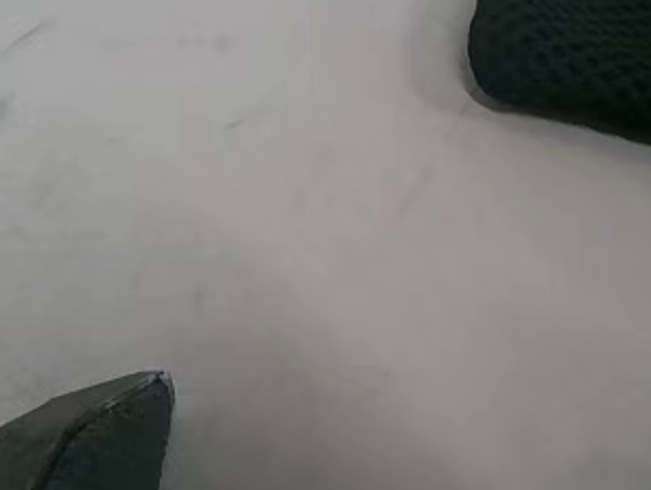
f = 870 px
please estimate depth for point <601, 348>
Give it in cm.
around 11.4 cm
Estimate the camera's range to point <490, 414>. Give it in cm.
around 10.9 cm
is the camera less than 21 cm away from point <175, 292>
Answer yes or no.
yes
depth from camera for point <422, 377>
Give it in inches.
around 4.4 in
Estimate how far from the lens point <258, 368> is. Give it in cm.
around 11.2 cm
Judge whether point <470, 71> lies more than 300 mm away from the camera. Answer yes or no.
no
